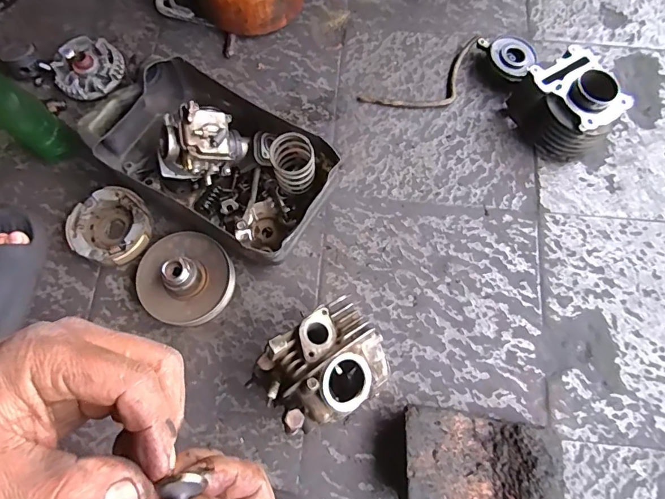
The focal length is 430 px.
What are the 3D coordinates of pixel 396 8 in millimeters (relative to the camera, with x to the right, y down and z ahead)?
(106, -396, 714)

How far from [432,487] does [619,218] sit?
450mm

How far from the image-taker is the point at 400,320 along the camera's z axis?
0.576 m

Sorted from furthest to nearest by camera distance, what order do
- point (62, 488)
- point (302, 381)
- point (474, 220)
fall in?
1. point (474, 220)
2. point (302, 381)
3. point (62, 488)

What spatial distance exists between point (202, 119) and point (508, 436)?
516 mm

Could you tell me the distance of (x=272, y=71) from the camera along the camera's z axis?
68.2 cm

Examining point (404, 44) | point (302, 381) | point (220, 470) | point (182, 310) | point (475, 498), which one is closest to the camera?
point (220, 470)

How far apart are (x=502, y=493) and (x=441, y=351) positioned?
0.551 ft

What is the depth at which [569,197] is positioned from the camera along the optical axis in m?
0.625

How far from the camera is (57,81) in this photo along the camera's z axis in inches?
25.84

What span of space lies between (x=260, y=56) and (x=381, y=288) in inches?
16.30

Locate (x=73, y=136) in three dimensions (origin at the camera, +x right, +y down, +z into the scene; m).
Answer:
(-0.378, -0.166, 0.634)

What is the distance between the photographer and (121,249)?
1.896 ft

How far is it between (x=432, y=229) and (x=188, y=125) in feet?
1.138

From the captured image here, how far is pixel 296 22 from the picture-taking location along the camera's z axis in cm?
70.7

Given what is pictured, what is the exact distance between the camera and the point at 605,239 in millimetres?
609

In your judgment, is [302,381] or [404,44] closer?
[302,381]

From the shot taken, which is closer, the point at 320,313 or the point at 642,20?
the point at 320,313

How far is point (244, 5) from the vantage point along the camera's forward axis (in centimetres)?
63.1

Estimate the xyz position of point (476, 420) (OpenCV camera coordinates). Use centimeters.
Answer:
(17.0, 20.2, 51.4)

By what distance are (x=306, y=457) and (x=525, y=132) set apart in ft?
1.765

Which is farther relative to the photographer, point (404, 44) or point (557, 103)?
point (404, 44)

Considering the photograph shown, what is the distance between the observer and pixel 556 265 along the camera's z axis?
1.966 ft
